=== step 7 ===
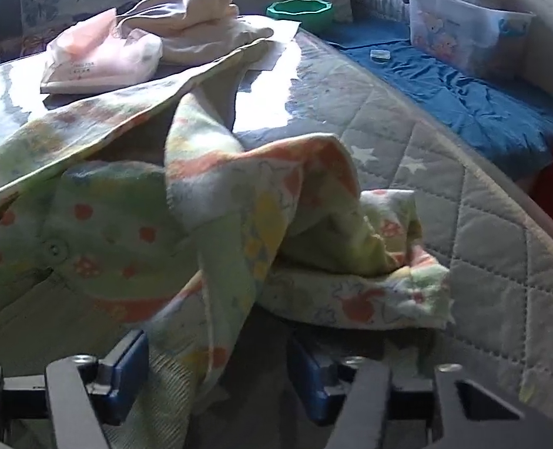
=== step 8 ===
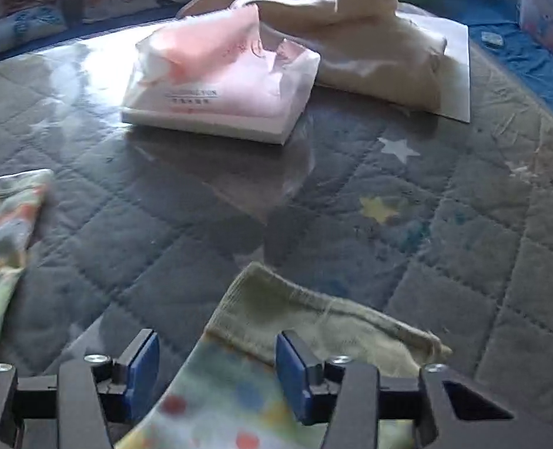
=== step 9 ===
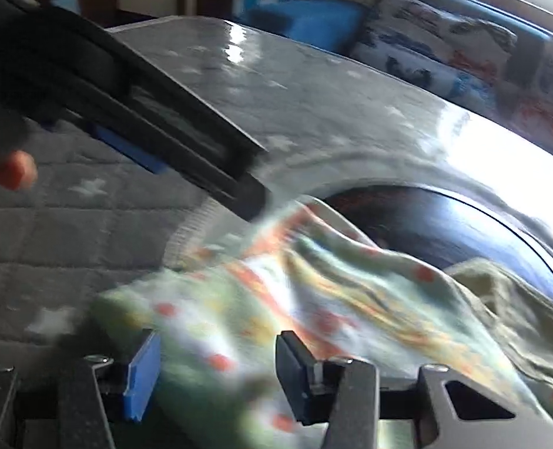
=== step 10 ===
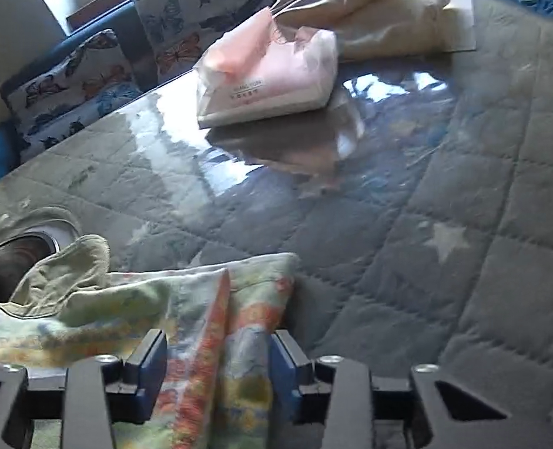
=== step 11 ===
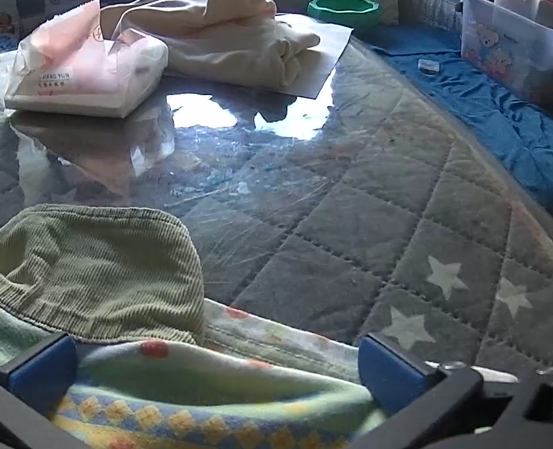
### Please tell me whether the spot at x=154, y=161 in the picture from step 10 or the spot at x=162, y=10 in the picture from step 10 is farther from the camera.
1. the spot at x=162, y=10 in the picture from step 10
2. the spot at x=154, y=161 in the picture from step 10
1. the spot at x=162, y=10 in the picture from step 10

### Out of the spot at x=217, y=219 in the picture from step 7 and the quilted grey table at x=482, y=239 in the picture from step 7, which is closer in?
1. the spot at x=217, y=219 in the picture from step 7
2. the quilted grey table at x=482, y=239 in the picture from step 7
1. the spot at x=217, y=219 in the picture from step 7

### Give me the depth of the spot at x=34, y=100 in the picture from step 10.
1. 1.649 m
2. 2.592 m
1. 1.649 m

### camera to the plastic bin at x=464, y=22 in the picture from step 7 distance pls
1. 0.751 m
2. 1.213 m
2. 1.213 m

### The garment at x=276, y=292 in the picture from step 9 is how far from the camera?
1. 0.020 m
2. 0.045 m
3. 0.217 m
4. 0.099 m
3. 0.217 m

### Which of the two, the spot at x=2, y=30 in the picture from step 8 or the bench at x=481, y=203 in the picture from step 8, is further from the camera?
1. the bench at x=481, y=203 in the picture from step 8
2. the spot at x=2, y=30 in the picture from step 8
2. the spot at x=2, y=30 in the picture from step 8

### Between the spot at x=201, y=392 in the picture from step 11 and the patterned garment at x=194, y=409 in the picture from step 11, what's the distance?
0.006 m

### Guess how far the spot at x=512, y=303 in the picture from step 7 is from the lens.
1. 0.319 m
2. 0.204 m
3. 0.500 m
2. 0.204 m

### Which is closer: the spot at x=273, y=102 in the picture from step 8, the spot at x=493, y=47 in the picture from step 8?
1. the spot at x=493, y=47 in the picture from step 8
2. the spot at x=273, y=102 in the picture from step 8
2. the spot at x=273, y=102 in the picture from step 8

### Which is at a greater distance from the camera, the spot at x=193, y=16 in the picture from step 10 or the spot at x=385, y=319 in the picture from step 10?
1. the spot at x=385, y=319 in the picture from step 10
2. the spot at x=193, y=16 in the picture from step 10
2. the spot at x=193, y=16 in the picture from step 10

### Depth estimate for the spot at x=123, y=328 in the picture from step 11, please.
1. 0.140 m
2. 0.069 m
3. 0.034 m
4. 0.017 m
1. 0.140 m

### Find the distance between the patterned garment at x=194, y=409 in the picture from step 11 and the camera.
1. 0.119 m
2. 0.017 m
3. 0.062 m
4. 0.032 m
1. 0.119 m

